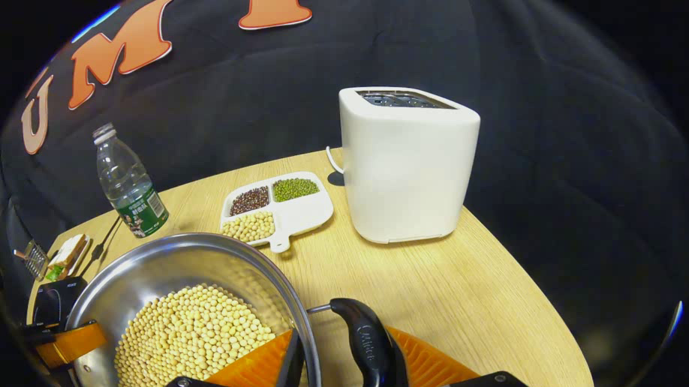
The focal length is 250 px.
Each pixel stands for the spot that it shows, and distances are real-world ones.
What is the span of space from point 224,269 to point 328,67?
1.700ft

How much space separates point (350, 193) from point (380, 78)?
1.383 ft

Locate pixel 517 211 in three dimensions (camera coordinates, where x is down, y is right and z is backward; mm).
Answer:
(38, 502, -565)

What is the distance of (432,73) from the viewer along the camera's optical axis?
0.519 meters

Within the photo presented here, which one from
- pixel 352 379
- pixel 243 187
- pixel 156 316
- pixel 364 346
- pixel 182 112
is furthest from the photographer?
pixel 182 112

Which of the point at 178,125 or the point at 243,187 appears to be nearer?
the point at 243,187

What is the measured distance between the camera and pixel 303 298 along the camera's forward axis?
7.94 inches

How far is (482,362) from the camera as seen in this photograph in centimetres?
12.3

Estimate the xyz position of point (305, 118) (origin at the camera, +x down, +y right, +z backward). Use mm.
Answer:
(-203, -90, -540)

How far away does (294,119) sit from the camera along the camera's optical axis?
1.756 ft

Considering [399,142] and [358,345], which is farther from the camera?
[399,142]

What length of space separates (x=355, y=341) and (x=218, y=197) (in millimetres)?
371

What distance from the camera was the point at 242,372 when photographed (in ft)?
0.229

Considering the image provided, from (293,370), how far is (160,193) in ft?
1.822

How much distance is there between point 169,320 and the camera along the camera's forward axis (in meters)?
0.154

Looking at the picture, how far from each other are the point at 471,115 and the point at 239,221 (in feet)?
0.973

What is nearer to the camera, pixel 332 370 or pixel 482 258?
pixel 332 370

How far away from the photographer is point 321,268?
0.233 m

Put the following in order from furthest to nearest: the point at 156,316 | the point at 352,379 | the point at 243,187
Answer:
the point at 243,187 > the point at 156,316 > the point at 352,379

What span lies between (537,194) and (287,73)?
0.708m

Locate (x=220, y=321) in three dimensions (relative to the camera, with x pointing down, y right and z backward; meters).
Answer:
(0.120, -0.108, -0.158)

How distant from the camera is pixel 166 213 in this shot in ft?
0.827

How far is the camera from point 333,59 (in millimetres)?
481
